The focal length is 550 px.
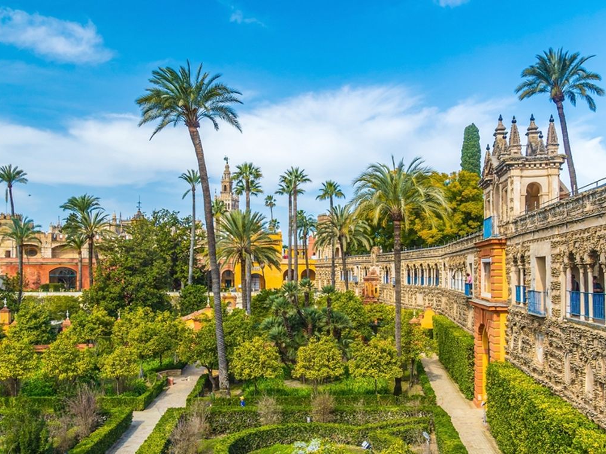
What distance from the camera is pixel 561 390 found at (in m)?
17.2

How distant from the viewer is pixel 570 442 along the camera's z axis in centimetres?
1391

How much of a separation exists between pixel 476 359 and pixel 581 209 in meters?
13.1

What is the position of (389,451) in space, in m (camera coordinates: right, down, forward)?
(2.76, 7.18, 17.36)

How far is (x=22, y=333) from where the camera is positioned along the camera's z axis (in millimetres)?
39790

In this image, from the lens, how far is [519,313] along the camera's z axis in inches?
863

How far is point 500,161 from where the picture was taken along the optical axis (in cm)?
2520

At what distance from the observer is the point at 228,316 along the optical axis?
34.8m

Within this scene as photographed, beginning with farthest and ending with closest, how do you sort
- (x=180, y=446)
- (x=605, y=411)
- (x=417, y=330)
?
(x=417, y=330) → (x=180, y=446) → (x=605, y=411)

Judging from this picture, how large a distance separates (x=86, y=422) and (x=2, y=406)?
22.5 feet

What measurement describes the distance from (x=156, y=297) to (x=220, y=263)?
38.1ft

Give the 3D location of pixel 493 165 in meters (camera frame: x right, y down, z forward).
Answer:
(9.48, -3.09, 26.93)

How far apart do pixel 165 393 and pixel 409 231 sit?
3250cm

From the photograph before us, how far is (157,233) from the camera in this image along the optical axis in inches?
2423

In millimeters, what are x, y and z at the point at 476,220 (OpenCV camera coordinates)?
(16667, -600, 51773)

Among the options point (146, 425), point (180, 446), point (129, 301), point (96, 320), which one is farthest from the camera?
point (129, 301)

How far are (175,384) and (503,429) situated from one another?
20500 millimetres

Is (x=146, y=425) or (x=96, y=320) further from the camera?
(x=96, y=320)

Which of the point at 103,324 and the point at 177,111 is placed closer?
the point at 177,111

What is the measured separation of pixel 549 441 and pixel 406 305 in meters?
38.3

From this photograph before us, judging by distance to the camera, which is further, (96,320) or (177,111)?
(96,320)

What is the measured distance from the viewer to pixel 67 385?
28.9m

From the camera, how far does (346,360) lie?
32.4 meters
